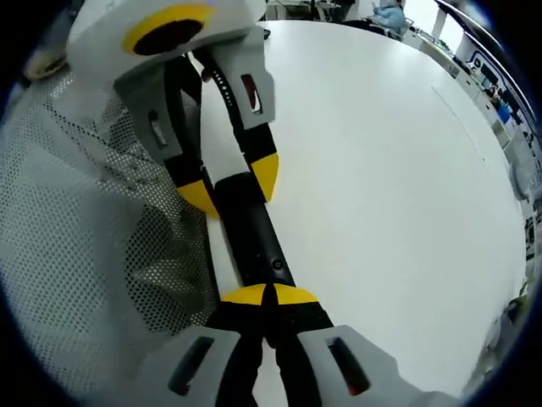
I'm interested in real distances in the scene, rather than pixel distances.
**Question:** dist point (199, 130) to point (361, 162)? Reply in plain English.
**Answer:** Around 7.6 inches.

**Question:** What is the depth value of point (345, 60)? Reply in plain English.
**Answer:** Point (345, 60) sits about 10.1 inches away.

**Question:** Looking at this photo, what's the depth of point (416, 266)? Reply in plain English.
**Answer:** It's about 5.2 inches away.

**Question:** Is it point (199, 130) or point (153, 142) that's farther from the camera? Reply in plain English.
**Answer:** Looks like point (199, 130).

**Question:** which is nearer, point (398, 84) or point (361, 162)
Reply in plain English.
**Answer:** Point (361, 162) is nearer.

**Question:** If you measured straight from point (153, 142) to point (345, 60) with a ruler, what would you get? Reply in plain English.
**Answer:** Approximately 15.1 inches.

